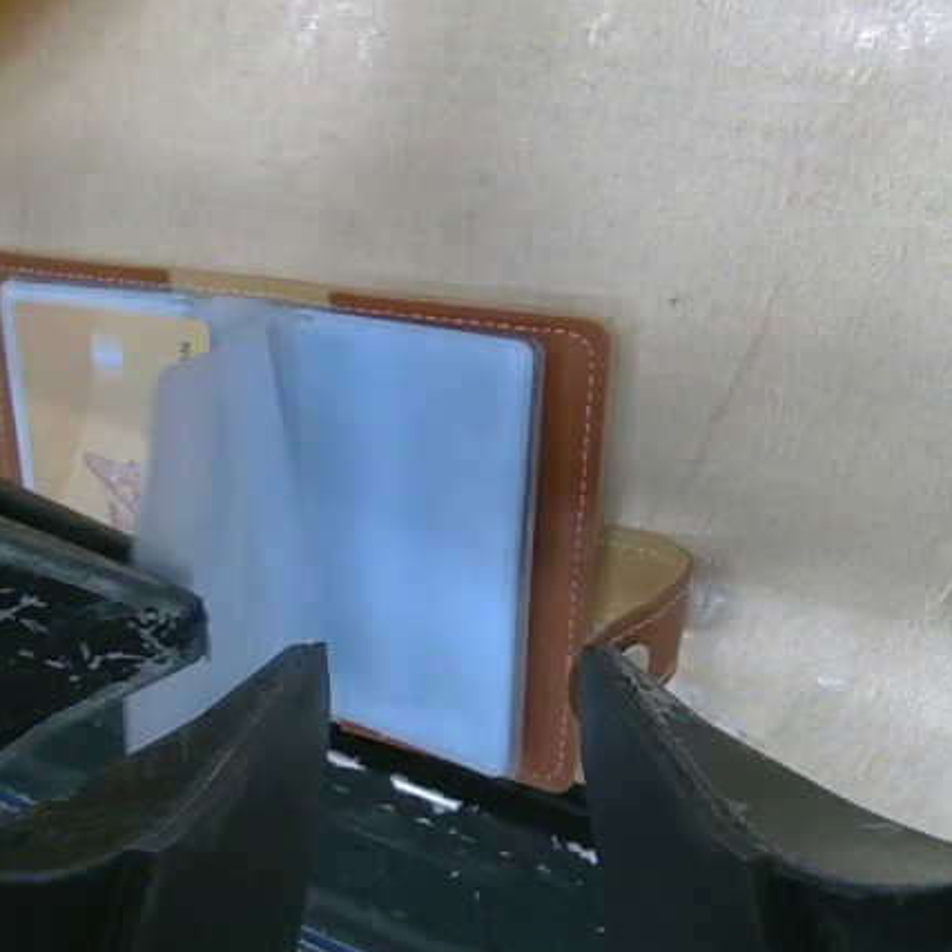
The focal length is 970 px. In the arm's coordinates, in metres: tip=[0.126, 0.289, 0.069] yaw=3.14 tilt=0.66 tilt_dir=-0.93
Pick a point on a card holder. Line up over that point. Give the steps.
Card holder: pixel (612, 574)
Going straight down, the gripper lands at: (560, 572)
Gap right in the image ~ 0.009 m
Gap up in the image ~ 0.000 m
Image right, in the arm's axes = (cos(yaw), sin(yaw)) = (cos(3.14), sin(3.14)) = (-1.000, 0.002)
Image up, in the arm's axes = (-sin(yaw), cos(yaw)) = (-0.002, -1.000)
Move = gap right * image right + gap up * image up = 0.009 * (-1.000, 0.002) + 0.000 * (-0.002, -1.000) = (-0.009, 0.000) m
Target = tip + move = (0.126, 0.289) + (-0.009, 0.000) = (0.117, 0.289) m
Length of the move = sqrt((-0.009)**2 + 0.000**2) = 0.009 m
Lined up before the move (within 0.02 m)? 0.009 < 0.02, so yes
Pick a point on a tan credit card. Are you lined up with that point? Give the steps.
Tan credit card: pixel (92, 351)
Going straight down, the gripper lands at: (560, 572)
Gap right in the image ~ -0.111 m
Gap up in the image ~ 0.039 m
Image right, in the arm's axes = (cos(yaw), sin(yaw)) = (cos(3.14), sin(3.14)) = (-1.000, 0.002)
Image up, in the arm's axes = (-sin(yaw), cos(yaw)) = (-0.002, -1.000)
Move = gap right * image right + gap up * image up = -0.111 * (-1.000, 0.002) + 0.039 * (-0.002, -1.000) = (0.111, -0.039) m
Target = tip + move = (0.126, 0.289) + (0.111, -0.039) = (0.237, 0.250) m
Length of the move = sqrt(0.111**2 + (-0.039)**2) = 0.118 m
Lined up (within 0.02 m)? 0.118 >= 0.02, so no
